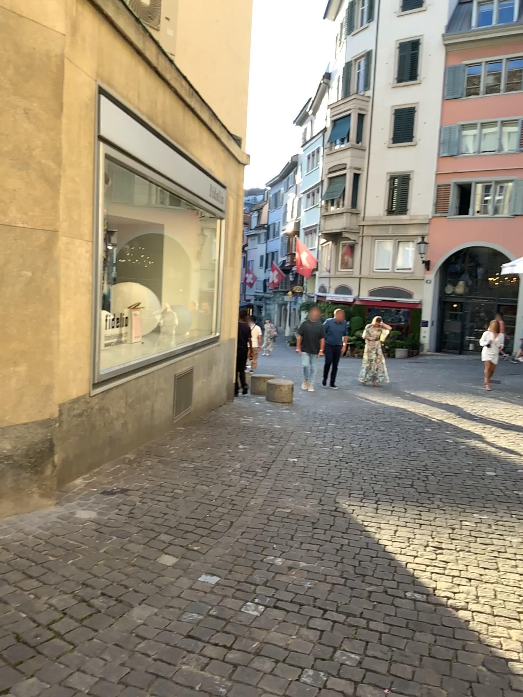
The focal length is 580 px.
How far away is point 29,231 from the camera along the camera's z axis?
11.4 ft

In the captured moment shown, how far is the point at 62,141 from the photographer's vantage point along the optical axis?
3.71m

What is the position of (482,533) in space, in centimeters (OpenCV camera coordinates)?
(152, 132, 401)

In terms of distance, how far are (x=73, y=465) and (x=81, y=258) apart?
5.08 feet

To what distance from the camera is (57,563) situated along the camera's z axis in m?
3.02

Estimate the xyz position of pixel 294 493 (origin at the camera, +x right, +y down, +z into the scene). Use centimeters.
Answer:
(27, 122, 470)

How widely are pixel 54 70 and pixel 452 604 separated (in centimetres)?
377

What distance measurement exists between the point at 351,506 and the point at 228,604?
1.86 meters

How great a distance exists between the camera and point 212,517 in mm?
3996

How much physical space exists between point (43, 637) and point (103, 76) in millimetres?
3916

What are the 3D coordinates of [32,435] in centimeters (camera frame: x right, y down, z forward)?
(-142, 59, 363)

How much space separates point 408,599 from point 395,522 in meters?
1.17

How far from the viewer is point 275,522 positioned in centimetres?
400

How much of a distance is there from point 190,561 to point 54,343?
1642 mm

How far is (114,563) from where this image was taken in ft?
10.2

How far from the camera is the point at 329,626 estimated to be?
2.66 meters

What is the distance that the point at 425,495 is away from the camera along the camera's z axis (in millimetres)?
4805

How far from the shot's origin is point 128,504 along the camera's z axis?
4.06 metres
